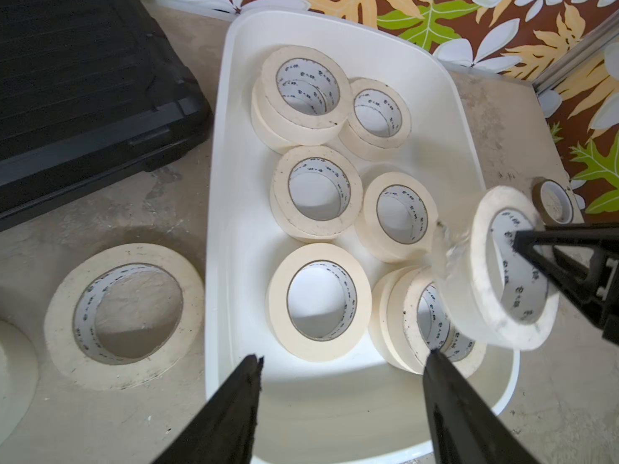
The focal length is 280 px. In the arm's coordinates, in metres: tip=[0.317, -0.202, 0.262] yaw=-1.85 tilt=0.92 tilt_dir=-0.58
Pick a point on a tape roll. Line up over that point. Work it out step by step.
Tape roll: pixel (99, 369)
Spot straight below the gripper: (267, 348)
Gap right in the image: about -0.136 m
Gap up in the image: about -0.012 m
Image right, in the arm's axes = (cos(yaw), sin(yaw)) = (cos(-1.85), sin(-1.85)) = (-0.276, -0.961)
Image up, in the arm's axes = (-sin(yaw), cos(yaw)) = (0.961, -0.276)
Move = gap right * image right + gap up * image up = -0.136 * (-0.276, -0.961) + (-0.012) * (0.961, -0.276) = (0.026, 0.134) m
New position = tip + move = (0.317, -0.202) + (0.026, 0.134) = (0.343, -0.068) m
Distance to move = sqrt(0.026^2 + 0.134^2) = 0.136 m
Lined up before moving (within 0.02 m)? 0.136 >= 0.02, so no
